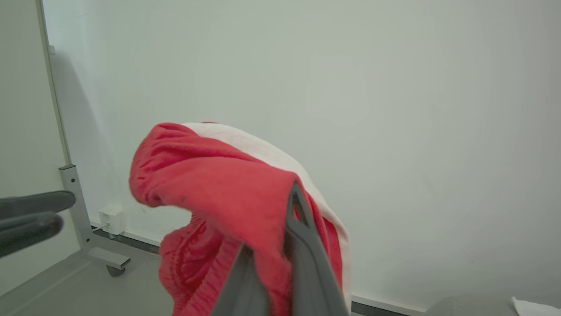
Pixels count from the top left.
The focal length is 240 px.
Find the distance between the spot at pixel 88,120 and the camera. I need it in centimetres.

about 86.8 centimetres

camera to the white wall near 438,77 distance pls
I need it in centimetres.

about 48.5 centimetres

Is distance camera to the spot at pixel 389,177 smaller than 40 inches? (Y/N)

Y

